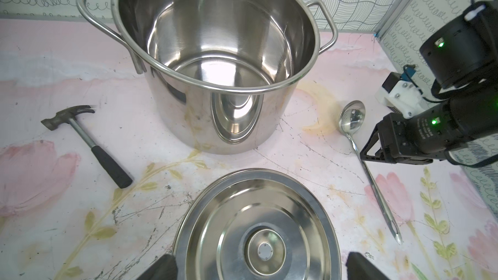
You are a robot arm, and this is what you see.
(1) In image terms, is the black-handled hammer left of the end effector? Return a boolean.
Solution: true
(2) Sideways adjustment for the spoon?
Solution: For the spoon: 20.1cm to the right.
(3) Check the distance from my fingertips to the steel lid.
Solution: Estimated at 19.8cm.
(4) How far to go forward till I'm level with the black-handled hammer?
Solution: Close to 23.6cm.
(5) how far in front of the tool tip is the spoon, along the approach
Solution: Approx. 33.8cm.
